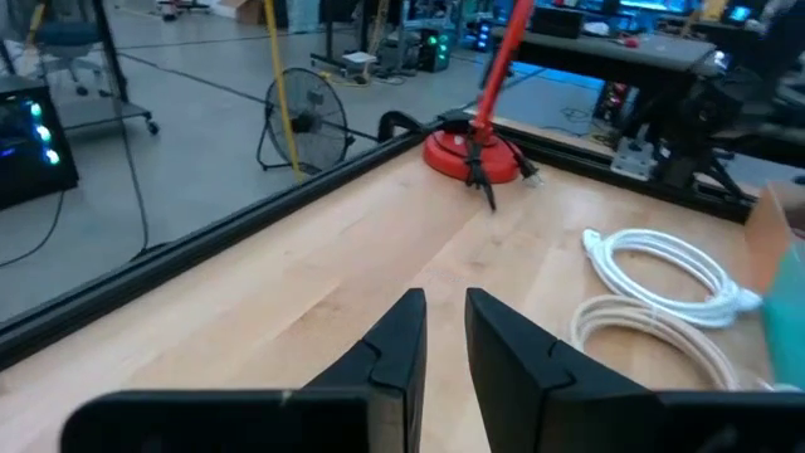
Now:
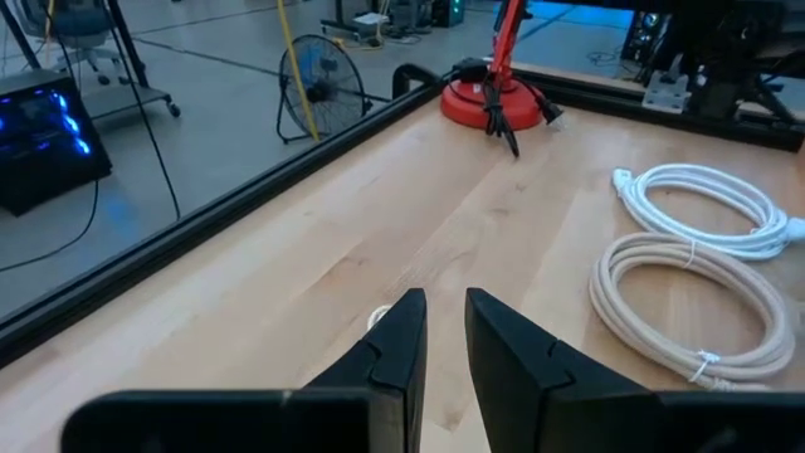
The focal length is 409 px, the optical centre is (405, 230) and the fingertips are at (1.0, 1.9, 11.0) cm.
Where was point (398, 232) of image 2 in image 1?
[375, 278]
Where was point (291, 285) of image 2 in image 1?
[265, 326]
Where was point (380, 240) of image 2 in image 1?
[358, 286]
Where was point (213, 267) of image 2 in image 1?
[186, 303]
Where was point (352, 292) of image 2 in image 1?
[327, 338]
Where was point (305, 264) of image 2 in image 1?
[281, 306]
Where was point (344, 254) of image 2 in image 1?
[321, 298]
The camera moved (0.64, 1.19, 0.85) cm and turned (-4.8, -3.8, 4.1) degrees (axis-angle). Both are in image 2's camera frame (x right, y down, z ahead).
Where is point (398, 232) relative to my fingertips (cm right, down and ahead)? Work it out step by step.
Same point in image 1: (375, 278)
Lens distortion: small, but the shift is too small to rely on once the turn is undone
Depth ~ 36.5 cm
Right of the camera = (x - centre x) * depth / focal length = (398 - 405) * 36.5 / 409 = -0.6 cm
Down from the camera = (y - centre y) * depth / focal length = (232 - 230) * 36.5 / 409 = 0.2 cm
From the fingertips = (right, down, depth) - fingertips = (-0.6, 0.2, 36.5) - (1.0, 1.9, 11.0) = (-1.6, -1.7, 25.5) cm
Between the fingers? no
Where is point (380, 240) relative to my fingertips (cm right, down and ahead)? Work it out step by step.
Same point in image 1: (358, 286)
Lens distortion: small
With the camera's turn undone = (358, 286) rotated by (4.8, 3.8, -4.1) degrees = (388, 253)
Disparity in y = 253 - 240 = 13 px
Pixels from centre = 253 - 230 = 23 px
Depth = (focal length * move down - pixels from centre * move ahead) / disparity = (409 * 1.19 - 23 * 0.85) / 13 = (486.71 - 19.55) / 13 = 467.16 / 13 = 35.9 cm
Right of the camera = (x - centre x) * depth / focal length = (380 - 405) * 35.9 / 409 = -2.2 cm
Down from the camera = (y - centre y) * depth / focal length = (240 - 230) * 35.9 / 409 = 0.9 cm
From the fingertips = (right, down, depth) - fingertips = (-2.2, 0.9, 35.9) - (1.0, 1.9, 11.0) = (-3.2, -1.0, 24.9) cm
Between the fingers? no
